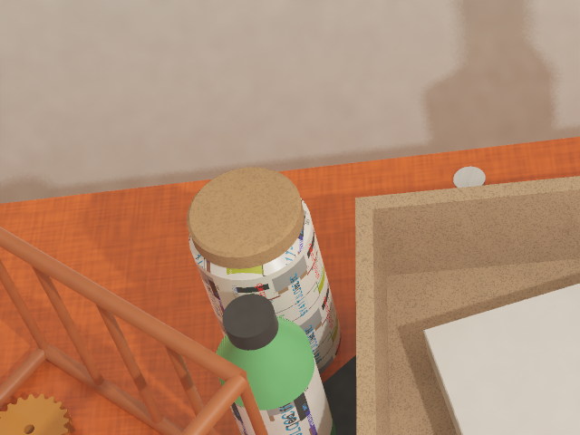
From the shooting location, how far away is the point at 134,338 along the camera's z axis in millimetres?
946

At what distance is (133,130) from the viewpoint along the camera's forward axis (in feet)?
4.46

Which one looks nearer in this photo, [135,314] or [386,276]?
[135,314]

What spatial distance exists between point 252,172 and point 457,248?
0.17 m

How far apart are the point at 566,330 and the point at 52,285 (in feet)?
1.04

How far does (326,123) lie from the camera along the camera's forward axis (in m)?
1.35

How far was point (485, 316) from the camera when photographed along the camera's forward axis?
0.87 m

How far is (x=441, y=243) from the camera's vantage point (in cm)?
90.8

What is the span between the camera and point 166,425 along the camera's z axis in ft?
2.90

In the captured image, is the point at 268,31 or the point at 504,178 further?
the point at 268,31

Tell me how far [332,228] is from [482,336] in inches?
6.45

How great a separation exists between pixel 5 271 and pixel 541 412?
347mm

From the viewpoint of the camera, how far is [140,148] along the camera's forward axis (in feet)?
4.53

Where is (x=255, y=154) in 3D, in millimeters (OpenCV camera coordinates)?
(-35, -64, 1385)

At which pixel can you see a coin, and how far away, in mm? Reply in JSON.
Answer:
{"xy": [468, 177], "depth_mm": 981}

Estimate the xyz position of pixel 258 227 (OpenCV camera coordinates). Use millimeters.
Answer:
(-18, 6, 799)

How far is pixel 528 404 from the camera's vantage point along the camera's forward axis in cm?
82.1

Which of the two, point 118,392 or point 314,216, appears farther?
point 314,216
